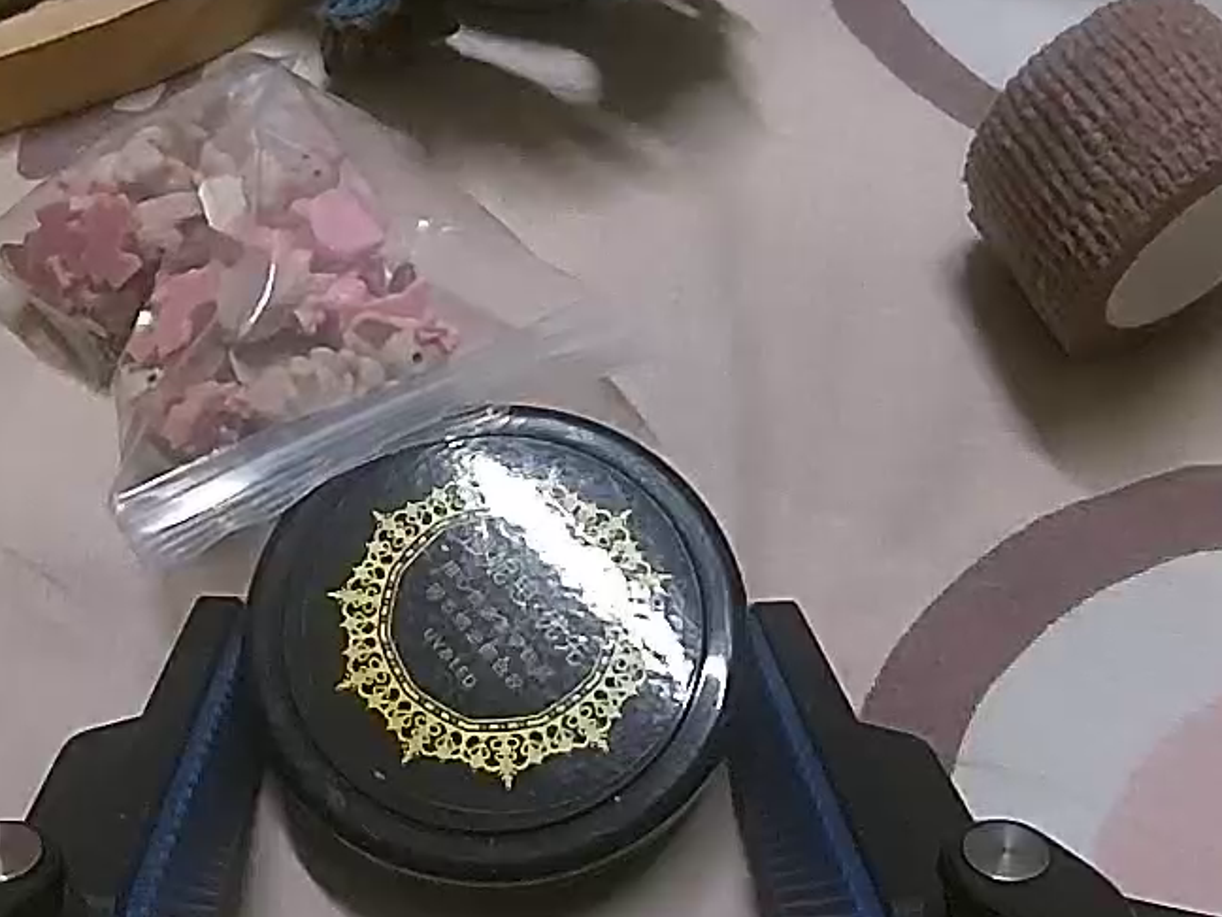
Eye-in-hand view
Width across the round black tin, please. 1.8 inches
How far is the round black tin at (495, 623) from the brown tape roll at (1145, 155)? 3.2 inches
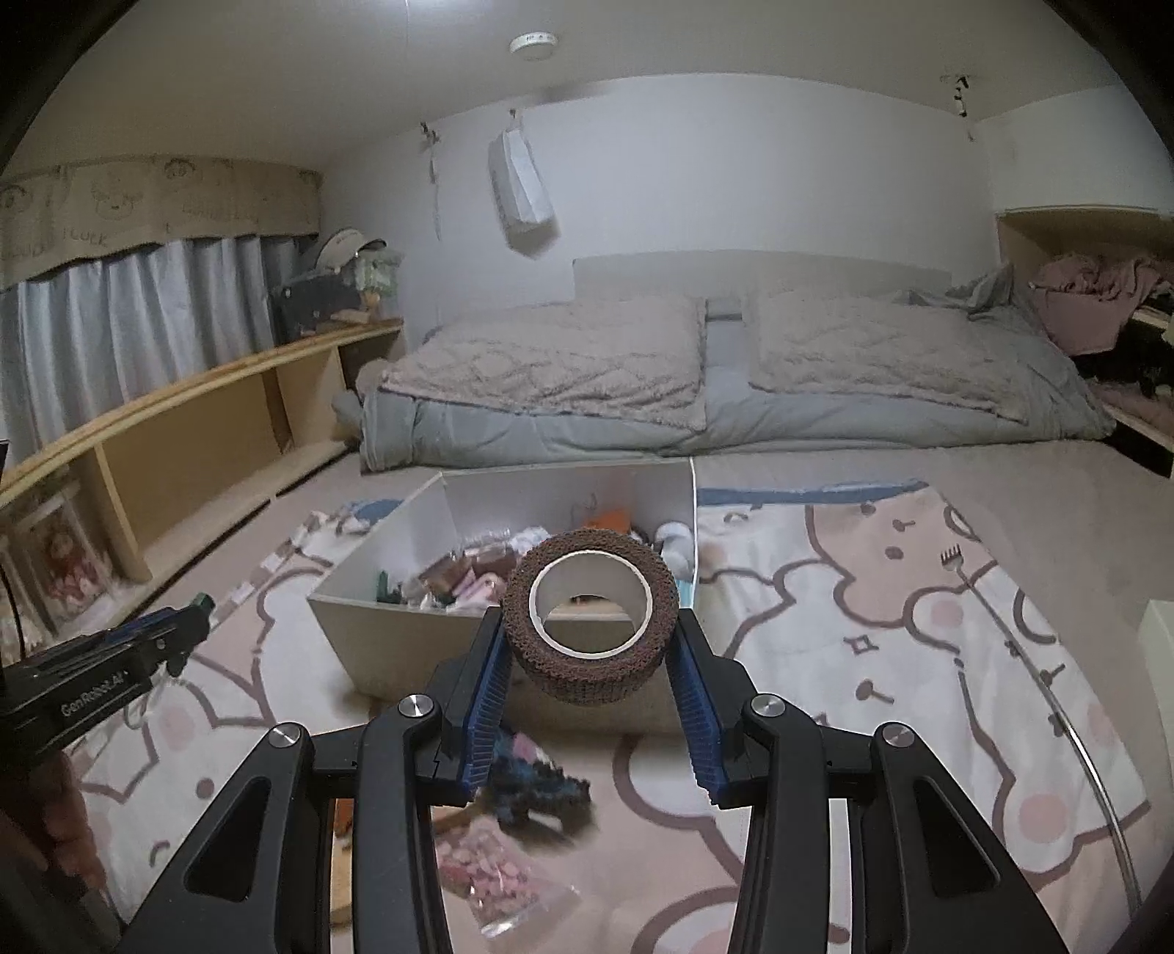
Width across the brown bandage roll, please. 1.7 inches
